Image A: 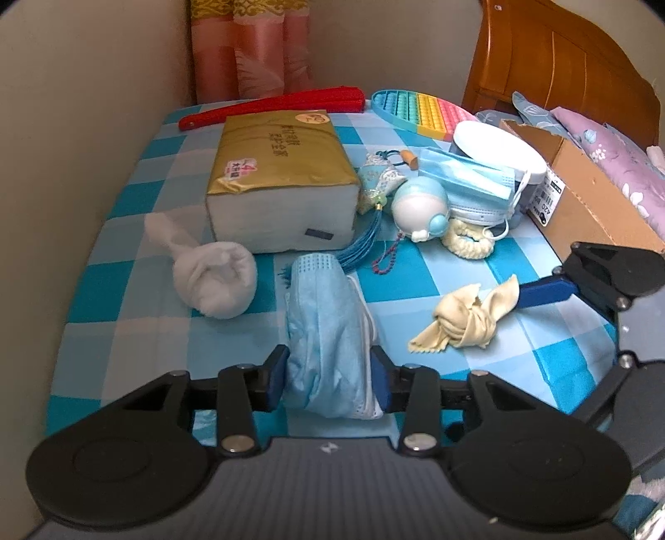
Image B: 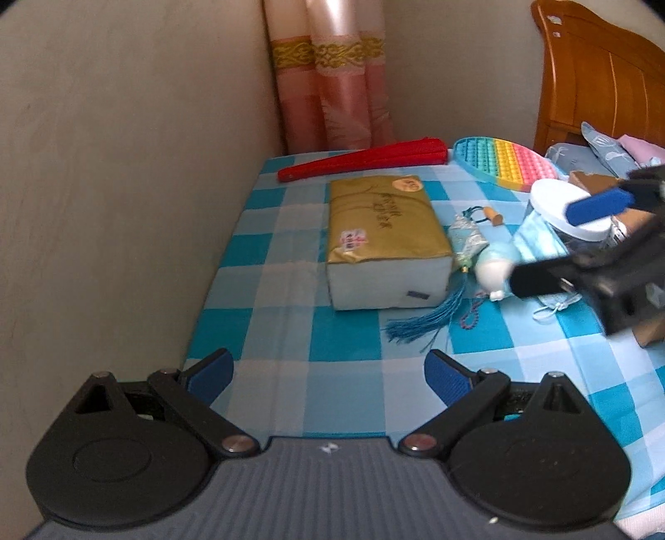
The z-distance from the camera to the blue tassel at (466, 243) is 10.4 inches.
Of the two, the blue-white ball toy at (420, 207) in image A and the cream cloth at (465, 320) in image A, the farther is the blue-white ball toy.
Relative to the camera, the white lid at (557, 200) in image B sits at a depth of 9.5 inches.
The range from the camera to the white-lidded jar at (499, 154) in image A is 8.8 inches.
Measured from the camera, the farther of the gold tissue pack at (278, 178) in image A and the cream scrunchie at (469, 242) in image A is the cream scrunchie.
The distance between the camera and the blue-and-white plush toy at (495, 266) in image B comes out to 9.2 inches.
